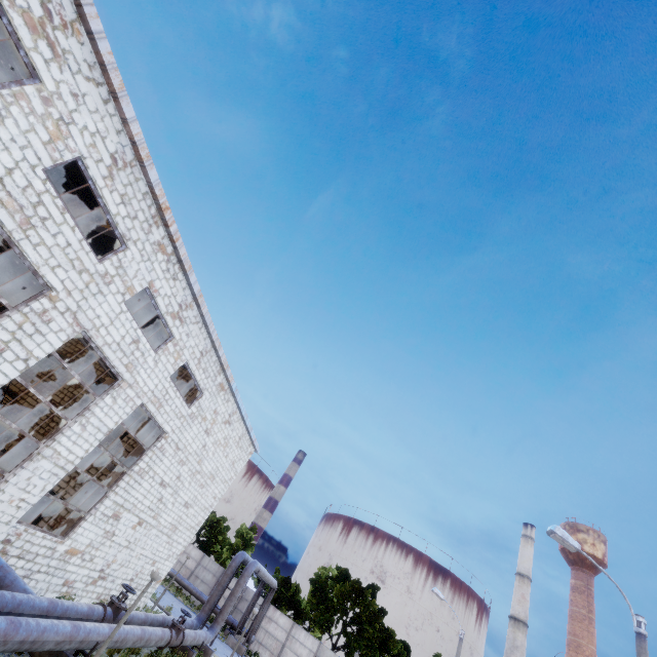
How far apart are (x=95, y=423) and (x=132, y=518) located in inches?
269

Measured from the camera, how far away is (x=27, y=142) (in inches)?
309

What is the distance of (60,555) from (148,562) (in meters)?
6.86

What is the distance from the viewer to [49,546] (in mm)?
12320

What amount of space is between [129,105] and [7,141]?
321 centimetres

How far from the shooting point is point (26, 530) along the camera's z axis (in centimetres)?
1126

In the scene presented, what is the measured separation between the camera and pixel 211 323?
15766 millimetres

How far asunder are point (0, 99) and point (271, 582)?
33.0 meters

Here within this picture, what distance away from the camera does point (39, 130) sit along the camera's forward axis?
7984 millimetres

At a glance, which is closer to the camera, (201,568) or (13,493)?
(13,493)

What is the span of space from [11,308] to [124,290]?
10.0 ft

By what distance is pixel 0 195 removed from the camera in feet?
25.5

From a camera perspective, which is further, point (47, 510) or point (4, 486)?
point (47, 510)

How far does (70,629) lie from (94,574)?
26.6 feet

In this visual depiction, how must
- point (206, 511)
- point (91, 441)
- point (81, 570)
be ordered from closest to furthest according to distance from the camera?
point (91, 441), point (81, 570), point (206, 511)

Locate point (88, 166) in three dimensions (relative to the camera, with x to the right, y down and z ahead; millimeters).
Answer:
(-6687, -4510, 9164)

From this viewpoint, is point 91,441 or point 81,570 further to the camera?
point 81,570

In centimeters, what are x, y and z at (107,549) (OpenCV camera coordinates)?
(-1018, 1018, 1511)

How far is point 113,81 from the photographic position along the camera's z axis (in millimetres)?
8734

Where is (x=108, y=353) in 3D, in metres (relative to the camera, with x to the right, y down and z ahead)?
(-7.84, 0.90, 11.70)

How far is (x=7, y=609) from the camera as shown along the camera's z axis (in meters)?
7.87

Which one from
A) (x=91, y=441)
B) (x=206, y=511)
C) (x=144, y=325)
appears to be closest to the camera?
(x=91, y=441)

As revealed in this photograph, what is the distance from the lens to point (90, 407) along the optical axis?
1197 centimetres
